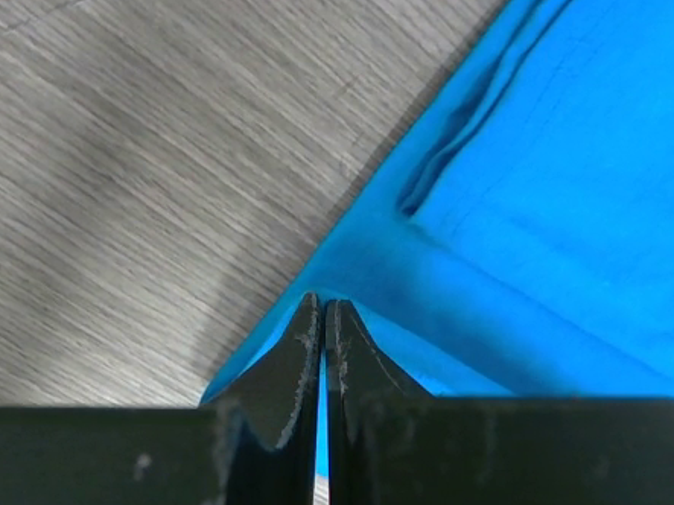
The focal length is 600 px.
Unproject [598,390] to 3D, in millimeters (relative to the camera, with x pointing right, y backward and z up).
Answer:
(99, -225, -52)

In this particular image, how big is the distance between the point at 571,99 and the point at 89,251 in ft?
0.510

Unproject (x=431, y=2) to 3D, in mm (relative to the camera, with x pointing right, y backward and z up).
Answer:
(28, -172, 73)

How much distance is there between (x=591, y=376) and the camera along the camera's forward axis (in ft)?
0.730

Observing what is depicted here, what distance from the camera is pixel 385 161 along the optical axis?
0.601 feet

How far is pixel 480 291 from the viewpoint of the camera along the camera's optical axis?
20.3 centimetres

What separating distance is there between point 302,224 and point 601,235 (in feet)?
0.337

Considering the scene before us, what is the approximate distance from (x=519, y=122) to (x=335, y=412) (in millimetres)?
134

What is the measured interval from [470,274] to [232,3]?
112 mm

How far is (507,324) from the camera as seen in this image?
209 millimetres

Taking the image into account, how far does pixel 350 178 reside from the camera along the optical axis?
185mm

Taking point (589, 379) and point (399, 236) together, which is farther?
point (589, 379)

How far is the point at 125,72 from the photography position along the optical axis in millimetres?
165

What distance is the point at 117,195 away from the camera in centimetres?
17.5

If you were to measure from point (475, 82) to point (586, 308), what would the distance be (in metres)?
0.091

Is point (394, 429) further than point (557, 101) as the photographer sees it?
No

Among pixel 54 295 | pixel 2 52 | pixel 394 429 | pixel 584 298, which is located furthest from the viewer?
pixel 584 298

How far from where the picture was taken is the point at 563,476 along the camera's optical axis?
0.032 metres

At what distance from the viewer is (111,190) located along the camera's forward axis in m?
0.174

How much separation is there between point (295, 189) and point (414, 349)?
6.8 cm

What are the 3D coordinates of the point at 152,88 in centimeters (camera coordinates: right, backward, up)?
(-5.2, -16.7, 4.6)

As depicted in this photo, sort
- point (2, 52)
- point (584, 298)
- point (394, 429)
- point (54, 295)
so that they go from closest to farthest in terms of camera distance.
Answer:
1. point (394, 429)
2. point (2, 52)
3. point (54, 295)
4. point (584, 298)
